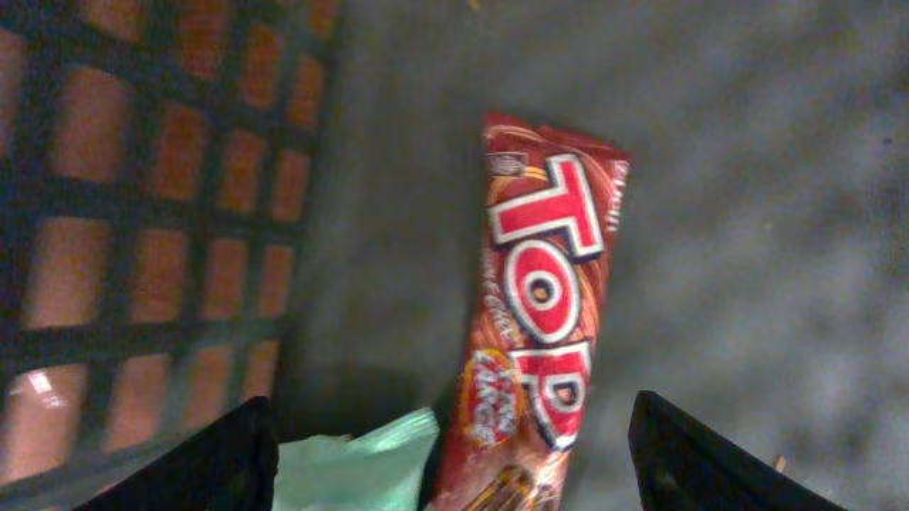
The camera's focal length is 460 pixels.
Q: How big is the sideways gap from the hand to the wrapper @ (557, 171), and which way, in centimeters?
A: right 3.4
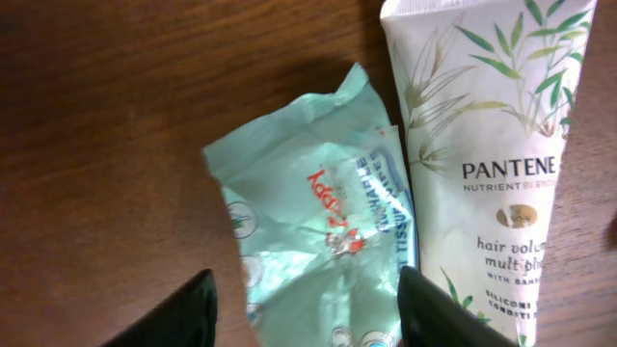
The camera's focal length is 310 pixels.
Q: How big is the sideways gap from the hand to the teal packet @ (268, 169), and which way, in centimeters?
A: left 1.3
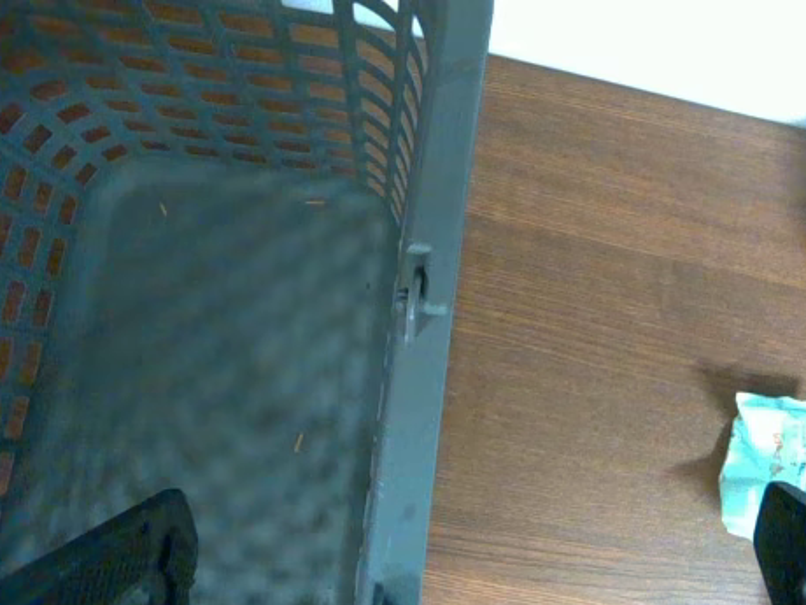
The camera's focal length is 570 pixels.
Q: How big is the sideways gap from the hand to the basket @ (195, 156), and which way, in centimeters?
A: left 21.8
